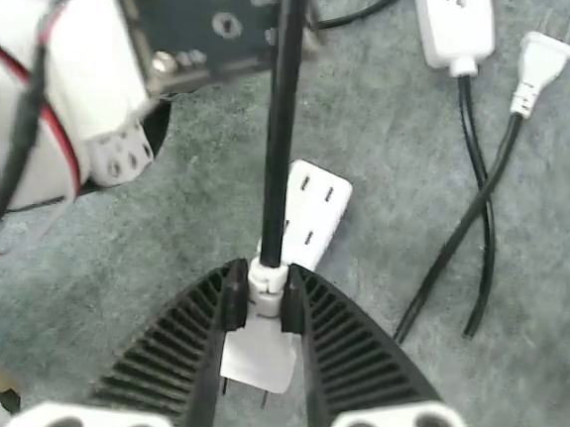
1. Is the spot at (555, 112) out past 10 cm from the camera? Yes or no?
yes
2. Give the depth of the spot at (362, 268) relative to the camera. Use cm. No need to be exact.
approximately 23 cm
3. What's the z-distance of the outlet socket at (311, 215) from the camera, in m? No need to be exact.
approximately 0.22 m
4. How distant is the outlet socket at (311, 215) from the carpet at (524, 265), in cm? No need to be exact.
approximately 11 cm
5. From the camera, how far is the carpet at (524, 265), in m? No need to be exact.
approximately 0.23 m
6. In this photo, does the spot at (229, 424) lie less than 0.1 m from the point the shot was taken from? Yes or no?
no
